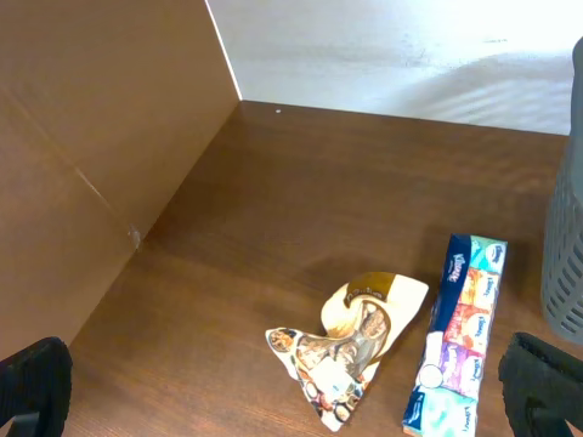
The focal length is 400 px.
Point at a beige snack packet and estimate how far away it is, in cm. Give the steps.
Pixel: (369, 310)
Edges: (299, 382), (424, 294)
Size in the image = √((424 - 299)² + (382 - 294)²) = 153 px
True size ≈ 19.7 cm
Depth = focal length · true size / size in the image = 400 · 19.7 / 153 = 51.5 cm
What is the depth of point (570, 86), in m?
0.624
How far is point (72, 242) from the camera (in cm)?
59.0
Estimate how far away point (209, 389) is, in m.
0.542
